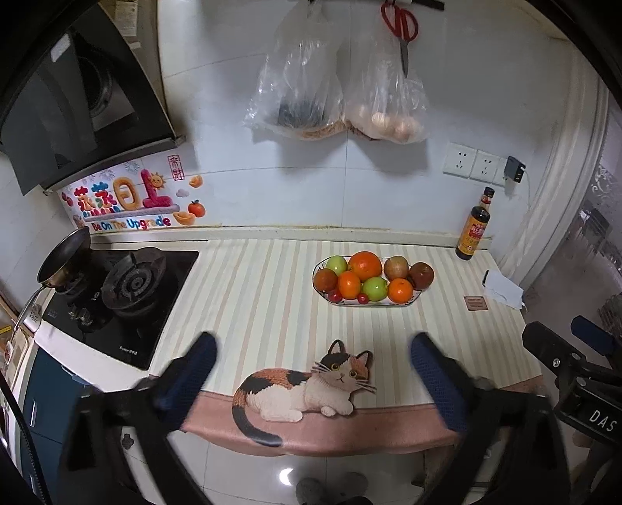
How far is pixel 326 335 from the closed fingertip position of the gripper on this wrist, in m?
0.37

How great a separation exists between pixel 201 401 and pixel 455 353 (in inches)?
21.16

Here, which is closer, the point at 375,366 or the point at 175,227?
the point at 375,366

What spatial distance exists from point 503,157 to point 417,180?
0.914 ft

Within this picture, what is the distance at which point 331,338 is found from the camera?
477mm

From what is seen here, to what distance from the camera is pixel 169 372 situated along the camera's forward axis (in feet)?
0.24

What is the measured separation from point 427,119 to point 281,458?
51.21 inches

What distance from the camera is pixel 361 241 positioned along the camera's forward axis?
68.8 centimetres

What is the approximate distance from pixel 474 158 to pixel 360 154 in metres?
0.31

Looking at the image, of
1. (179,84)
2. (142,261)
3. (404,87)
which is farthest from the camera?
(142,261)

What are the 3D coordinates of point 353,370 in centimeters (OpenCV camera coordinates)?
(8.0, 20.7, 42.4)

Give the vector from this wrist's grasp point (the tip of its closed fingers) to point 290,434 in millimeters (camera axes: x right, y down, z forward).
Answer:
(-37, 263, 206)

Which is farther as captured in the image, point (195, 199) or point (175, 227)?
point (175, 227)

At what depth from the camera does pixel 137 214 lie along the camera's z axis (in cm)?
65.5

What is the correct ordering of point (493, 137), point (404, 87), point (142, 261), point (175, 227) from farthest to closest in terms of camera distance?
point (175, 227) → point (142, 261) → point (493, 137) → point (404, 87)

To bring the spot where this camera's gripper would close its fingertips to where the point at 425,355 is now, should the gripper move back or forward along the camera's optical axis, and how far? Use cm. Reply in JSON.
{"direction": "back", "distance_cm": 4.0}

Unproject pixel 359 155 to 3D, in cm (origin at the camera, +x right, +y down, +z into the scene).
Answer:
(11.1, -25.7, 51.4)

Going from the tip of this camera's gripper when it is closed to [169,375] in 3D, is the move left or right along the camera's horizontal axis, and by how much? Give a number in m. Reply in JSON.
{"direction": "left", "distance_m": 0.055}

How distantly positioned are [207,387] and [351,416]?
0.922ft

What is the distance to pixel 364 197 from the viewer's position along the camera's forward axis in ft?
1.96

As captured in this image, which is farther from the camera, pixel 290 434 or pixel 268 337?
pixel 268 337

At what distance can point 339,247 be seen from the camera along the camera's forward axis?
0.68 m

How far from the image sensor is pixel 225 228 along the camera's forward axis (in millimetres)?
687

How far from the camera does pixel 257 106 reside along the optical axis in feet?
1.08

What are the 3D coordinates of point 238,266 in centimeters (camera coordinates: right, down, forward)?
(-19.9, 0.8, 62.7)

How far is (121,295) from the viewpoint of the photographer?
514 mm

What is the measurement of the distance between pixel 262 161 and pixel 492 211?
2.266ft
